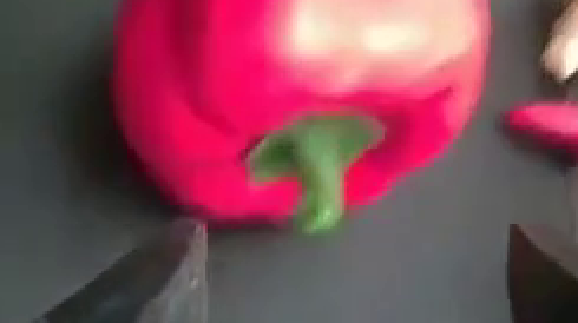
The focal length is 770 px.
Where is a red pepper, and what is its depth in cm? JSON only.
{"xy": [300, 24], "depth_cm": 13.9}
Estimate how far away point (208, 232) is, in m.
0.189
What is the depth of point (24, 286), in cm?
16.4
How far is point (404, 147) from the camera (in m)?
0.167
